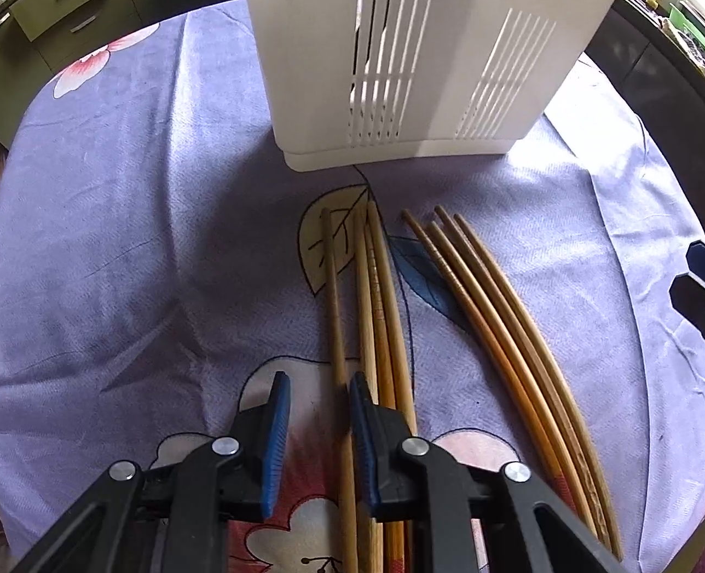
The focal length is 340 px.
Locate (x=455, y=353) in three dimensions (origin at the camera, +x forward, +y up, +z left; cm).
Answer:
(13.8, -2.8, -4.4)

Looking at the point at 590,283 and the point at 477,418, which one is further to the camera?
the point at 590,283

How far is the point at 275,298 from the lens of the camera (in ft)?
0.46

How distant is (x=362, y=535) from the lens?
0.11 m

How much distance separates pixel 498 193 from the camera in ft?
0.54

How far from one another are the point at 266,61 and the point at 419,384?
5.31 inches

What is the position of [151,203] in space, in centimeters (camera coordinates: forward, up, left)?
(14.9, 4.5, 10.3)

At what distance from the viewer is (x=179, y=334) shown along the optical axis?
13.0 centimetres

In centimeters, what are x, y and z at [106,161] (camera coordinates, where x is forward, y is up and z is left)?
(15.7, 8.0, 14.9)

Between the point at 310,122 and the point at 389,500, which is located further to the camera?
the point at 310,122

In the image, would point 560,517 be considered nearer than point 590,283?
Yes

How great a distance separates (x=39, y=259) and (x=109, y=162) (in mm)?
75

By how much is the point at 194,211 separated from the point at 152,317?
0.181 ft

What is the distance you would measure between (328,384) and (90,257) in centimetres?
14.0

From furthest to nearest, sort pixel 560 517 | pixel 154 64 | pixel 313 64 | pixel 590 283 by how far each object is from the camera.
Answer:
pixel 154 64 > pixel 590 283 > pixel 313 64 > pixel 560 517

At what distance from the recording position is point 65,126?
16.8 centimetres

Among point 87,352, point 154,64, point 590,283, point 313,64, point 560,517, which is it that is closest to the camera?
point 560,517

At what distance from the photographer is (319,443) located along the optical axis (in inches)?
4.85

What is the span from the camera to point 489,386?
13.5 cm

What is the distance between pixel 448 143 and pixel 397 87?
0.05 meters

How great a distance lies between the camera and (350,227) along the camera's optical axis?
0.15m

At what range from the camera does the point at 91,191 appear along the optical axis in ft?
0.49

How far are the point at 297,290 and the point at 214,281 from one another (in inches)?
1.46
